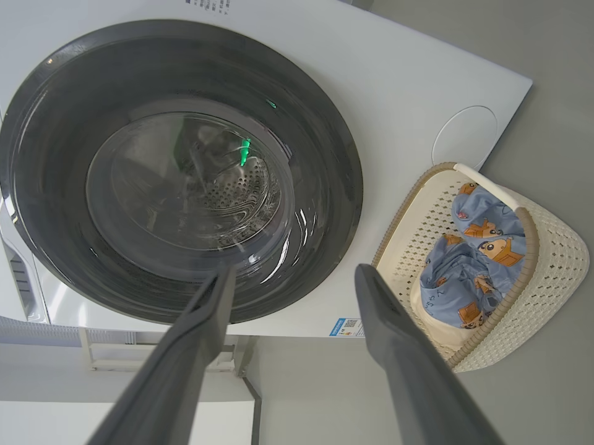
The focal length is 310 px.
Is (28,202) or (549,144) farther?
(549,144)

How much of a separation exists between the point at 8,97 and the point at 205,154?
0.764ft

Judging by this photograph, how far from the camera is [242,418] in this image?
152.0 cm

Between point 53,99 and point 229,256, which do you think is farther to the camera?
point 229,256

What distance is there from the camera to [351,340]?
842 millimetres

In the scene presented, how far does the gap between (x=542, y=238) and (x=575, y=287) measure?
0.306 ft

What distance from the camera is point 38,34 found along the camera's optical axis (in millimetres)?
301

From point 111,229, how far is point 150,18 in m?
0.298

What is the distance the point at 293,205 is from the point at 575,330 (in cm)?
38.4

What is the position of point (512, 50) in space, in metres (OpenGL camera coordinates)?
(0.346, 0.277, -0.491)

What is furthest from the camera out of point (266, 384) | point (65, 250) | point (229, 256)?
point (266, 384)

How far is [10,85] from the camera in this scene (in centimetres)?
32.1

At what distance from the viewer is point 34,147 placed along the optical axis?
33.1 centimetres

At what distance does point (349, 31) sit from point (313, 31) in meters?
0.042

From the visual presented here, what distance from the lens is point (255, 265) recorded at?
1.741 ft

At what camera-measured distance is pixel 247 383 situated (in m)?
1.777

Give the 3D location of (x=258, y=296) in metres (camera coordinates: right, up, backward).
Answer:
(-0.067, -0.132, -0.541)

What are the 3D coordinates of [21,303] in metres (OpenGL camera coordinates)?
(-0.474, -0.140, -0.497)

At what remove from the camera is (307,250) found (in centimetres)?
49.1

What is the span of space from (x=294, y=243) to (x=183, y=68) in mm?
287

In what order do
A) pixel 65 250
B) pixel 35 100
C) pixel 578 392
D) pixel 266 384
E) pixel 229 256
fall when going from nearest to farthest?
1. pixel 35 100
2. pixel 578 392
3. pixel 65 250
4. pixel 229 256
5. pixel 266 384

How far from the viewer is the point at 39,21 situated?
295mm

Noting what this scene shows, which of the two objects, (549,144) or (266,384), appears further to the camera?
(266,384)
